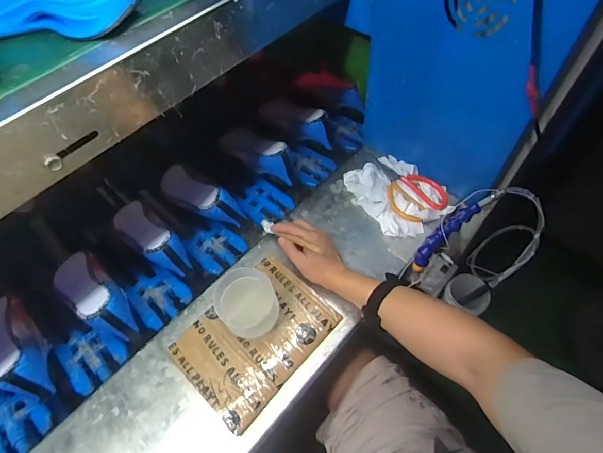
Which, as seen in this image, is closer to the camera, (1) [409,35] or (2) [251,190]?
(1) [409,35]

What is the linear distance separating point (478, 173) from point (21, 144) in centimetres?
67.7

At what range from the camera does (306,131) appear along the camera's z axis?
0.823 meters

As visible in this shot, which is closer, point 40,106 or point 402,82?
point 40,106

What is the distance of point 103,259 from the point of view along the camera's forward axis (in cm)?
102.5

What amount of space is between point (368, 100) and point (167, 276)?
1.749 feet

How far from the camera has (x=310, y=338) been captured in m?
0.573

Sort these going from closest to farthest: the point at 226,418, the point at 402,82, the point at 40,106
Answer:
1. the point at 40,106
2. the point at 226,418
3. the point at 402,82

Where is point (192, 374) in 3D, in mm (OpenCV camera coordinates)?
(-169, 230, 555)

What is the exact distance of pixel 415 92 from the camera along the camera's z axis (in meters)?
0.650

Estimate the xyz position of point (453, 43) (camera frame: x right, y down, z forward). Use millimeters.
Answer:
(229, -275, 538)

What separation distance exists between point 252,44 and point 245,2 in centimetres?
5.2

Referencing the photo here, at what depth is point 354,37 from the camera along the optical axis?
0.666 m

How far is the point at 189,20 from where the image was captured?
1.291 feet

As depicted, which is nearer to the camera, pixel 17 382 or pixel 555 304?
pixel 17 382

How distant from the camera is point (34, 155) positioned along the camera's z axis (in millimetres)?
351

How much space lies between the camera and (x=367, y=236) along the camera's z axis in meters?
0.684

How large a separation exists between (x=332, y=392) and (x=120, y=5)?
739mm

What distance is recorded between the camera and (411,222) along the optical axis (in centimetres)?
67.9

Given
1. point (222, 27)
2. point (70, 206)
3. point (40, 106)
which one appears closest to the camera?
point (40, 106)

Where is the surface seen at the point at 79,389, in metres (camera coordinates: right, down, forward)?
(-0.373, 0.273, 0.601)

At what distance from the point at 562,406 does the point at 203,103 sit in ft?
3.543

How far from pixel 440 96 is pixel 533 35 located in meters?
0.192
